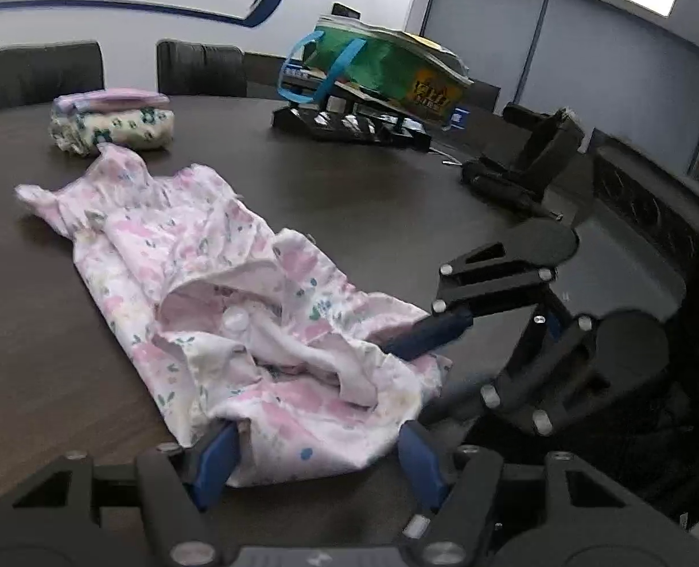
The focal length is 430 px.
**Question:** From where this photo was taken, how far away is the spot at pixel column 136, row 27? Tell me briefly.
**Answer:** The camera is 1.98m from the spot at pixel column 136, row 27.

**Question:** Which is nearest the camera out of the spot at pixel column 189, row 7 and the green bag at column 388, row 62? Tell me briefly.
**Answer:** Closer: the green bag at column 388, row 62

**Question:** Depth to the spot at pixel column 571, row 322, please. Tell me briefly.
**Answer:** 0.17m from the camera.

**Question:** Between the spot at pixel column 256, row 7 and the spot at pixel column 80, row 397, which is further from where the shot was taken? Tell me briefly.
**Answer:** the spot at pixel column 256, row 7

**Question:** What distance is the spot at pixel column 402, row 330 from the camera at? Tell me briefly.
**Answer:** Close to 0.20m.

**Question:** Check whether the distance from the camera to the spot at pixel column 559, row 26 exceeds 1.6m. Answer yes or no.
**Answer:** yes

